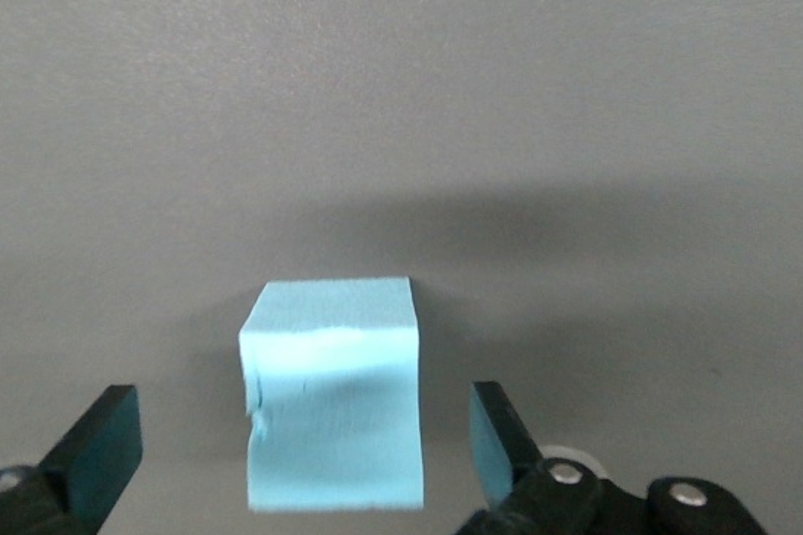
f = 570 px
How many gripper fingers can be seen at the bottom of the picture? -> There are two gripper fingers in view.
pointing at the blue block @ x=334, y=393: required horizontal and vertical move
Give it in mm. -> 8 to the right, 6 up
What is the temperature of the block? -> I can't tell its temperature from a photo.
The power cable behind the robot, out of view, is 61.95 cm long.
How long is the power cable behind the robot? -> 61.95 cm
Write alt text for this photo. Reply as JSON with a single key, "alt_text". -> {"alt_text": "A light blue block on a plain grey surface, with dark gripper fingers at the bottom edge"}
